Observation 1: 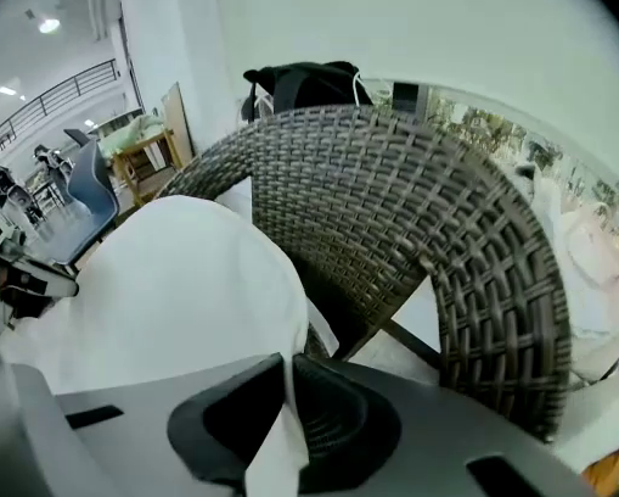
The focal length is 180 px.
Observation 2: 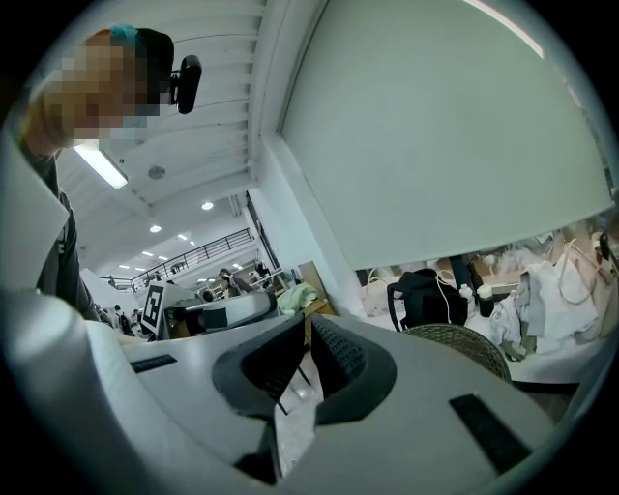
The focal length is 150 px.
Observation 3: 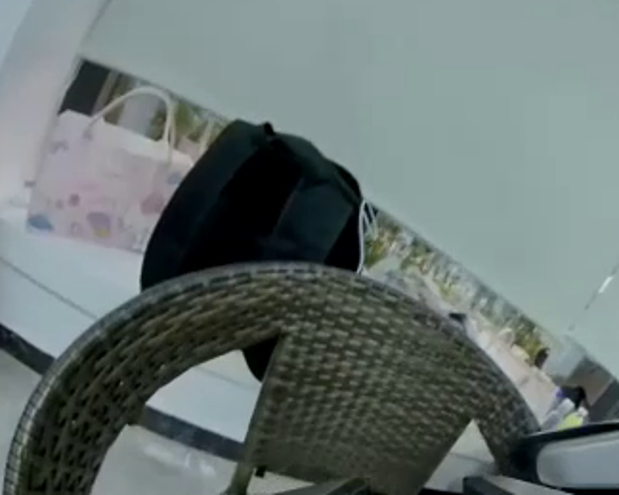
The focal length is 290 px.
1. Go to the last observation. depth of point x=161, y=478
Close to 567 millimetres.
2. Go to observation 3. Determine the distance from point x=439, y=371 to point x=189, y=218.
Just about 389 millimetres.
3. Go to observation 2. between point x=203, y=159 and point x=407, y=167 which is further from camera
The farther one is point x=203, y=159.
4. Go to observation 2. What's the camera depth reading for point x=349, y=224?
Point x=349, y=224 sits about 1158 millimetres away.
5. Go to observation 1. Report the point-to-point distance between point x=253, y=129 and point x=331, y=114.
121 millimetres
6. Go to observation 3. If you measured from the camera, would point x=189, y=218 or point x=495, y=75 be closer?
Point x=189, y=218 is the nearer one.
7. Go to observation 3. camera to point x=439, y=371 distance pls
312 millimetres or so.
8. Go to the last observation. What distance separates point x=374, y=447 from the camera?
Approximately 312 millimetres.
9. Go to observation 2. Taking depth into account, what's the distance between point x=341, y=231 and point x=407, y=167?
Just about 763 millimetres.
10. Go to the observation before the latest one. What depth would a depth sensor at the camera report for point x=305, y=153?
Maybe 1255 millimetres.
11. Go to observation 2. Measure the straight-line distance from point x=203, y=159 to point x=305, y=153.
Best guess: 1446 millimetres.
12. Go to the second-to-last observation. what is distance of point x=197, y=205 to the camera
It's roughly 1970 millimetres from the lens.
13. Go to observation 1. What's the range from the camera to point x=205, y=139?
About 886 millimetres.
